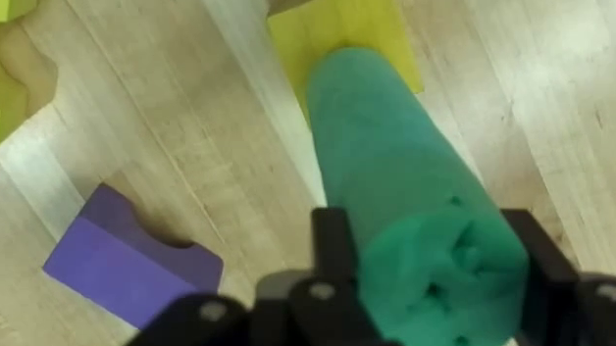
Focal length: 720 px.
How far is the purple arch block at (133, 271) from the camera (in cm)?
33.9
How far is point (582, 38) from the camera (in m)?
0.33
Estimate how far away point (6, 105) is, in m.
0.32
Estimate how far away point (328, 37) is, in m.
0.28
